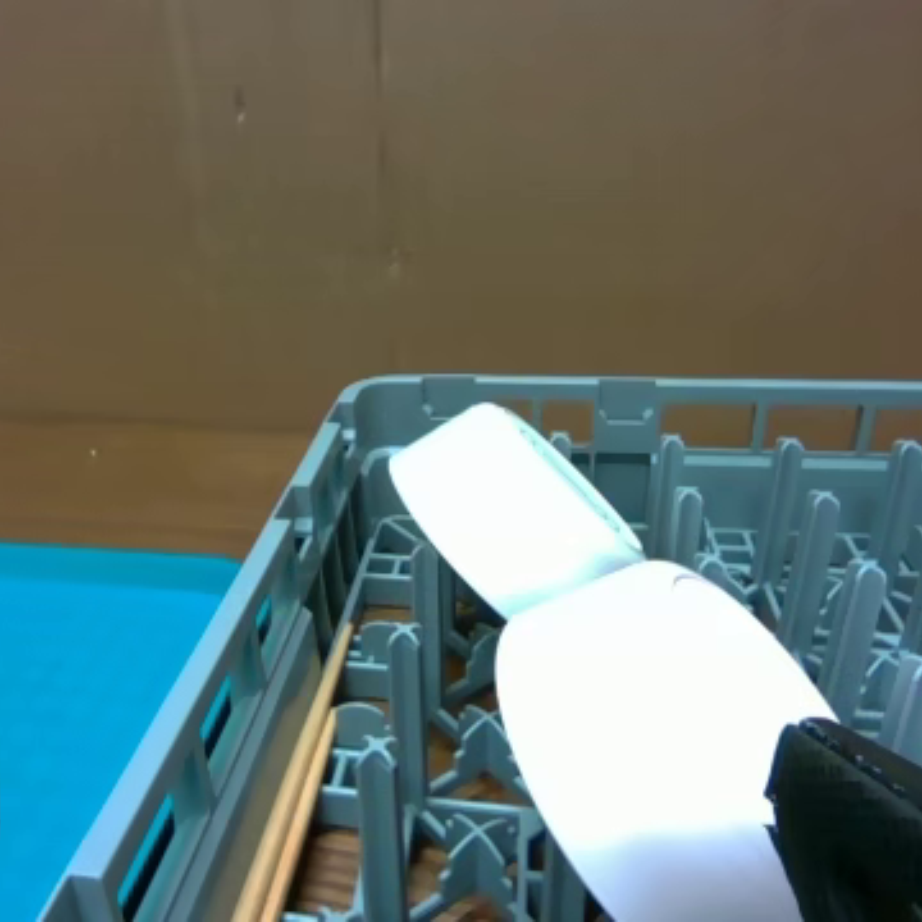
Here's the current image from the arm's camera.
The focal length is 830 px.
Hey, is the thin wooden chopstick @ x=262, y=872 within 0.15 metres of your fingertips right now? Answer: No
